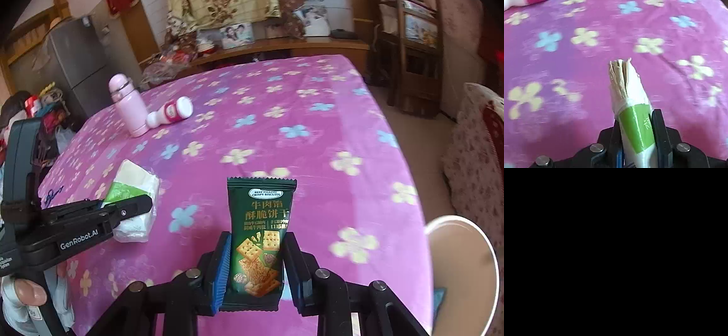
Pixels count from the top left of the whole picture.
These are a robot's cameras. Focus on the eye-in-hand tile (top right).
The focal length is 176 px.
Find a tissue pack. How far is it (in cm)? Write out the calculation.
Location: (634, 125)
Endpoints: (620, 128), (651, 123)
Apparent span = sqrt((651 - 620)^2 + (128 - 123)^2) = 31 px
Real span: about 1.7 cm
Distance from the camera = focal length * real span / apparent span = 176 * 1.7 / 31 = 9.7 cm
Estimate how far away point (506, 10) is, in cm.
24.5
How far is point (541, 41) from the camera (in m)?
0.215
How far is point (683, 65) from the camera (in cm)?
22.5
